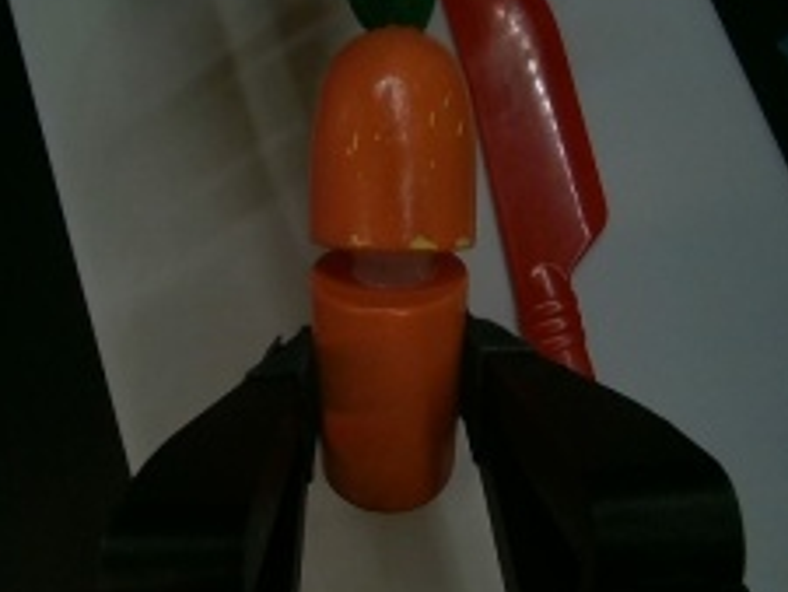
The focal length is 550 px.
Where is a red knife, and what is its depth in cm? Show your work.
Position in the image: (541, 159)
Edge pixels: (487, 161), (586, 138)
Apparent size = √((586 − 487)² + (161 − 138)²) = 102 px
True size ≈ 3.7 cm
Distance = focal length × true size ÷ apparent size = 550 × 3.7 ÷ 102 = 20.0 cm
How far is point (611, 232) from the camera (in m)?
0.205
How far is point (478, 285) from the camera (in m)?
0.211
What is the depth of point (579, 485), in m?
0.076
